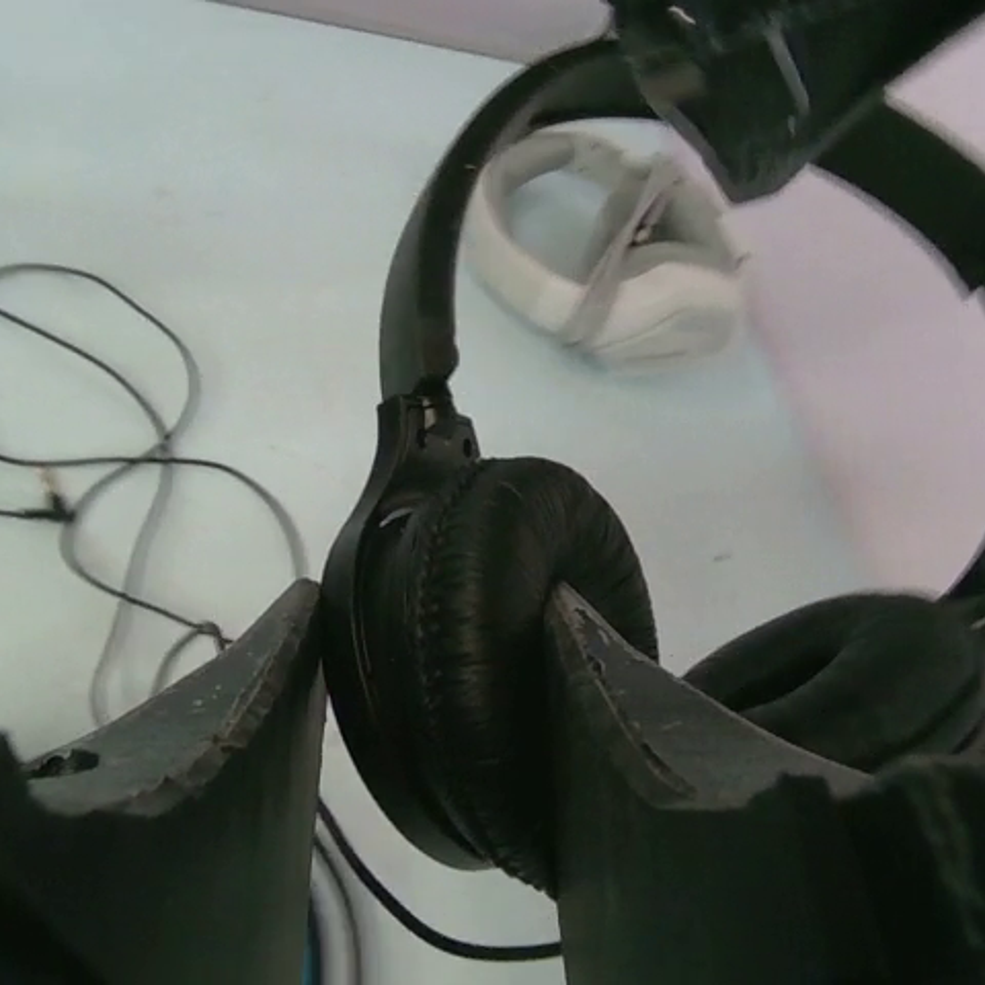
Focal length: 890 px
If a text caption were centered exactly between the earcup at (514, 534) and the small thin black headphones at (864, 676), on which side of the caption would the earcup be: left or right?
left

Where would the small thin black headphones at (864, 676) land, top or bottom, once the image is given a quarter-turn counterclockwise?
top

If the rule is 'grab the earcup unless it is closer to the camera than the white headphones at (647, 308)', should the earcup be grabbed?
no

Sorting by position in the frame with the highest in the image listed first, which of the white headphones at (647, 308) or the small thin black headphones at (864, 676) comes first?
the white headphones

